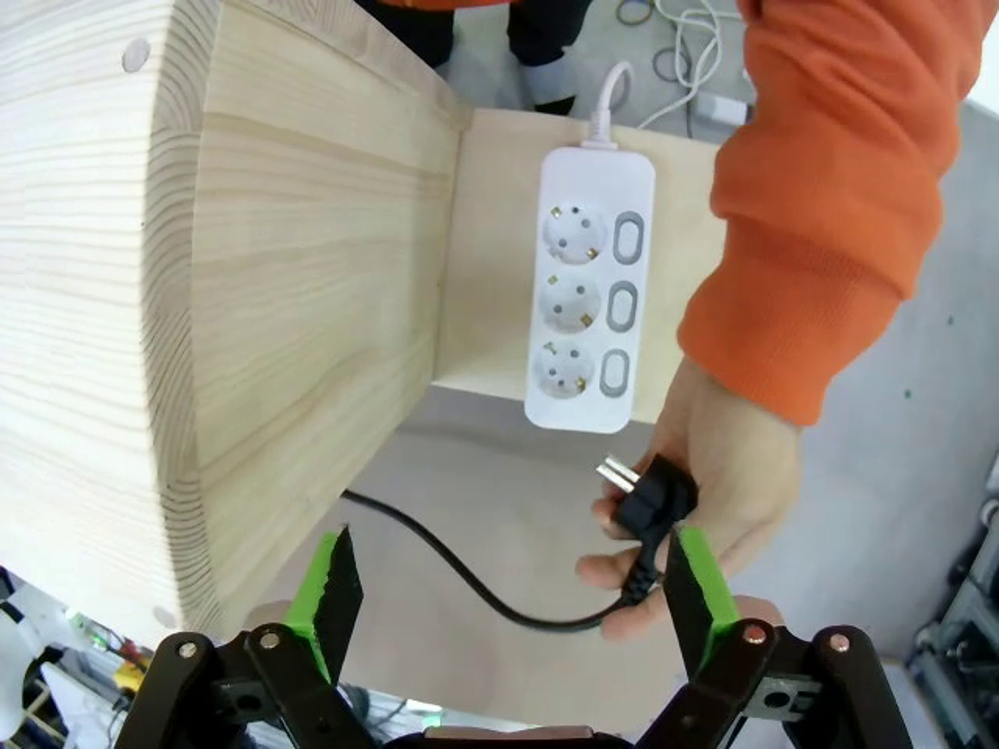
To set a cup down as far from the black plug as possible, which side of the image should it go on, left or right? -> left
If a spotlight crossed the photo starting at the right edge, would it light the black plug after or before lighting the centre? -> before
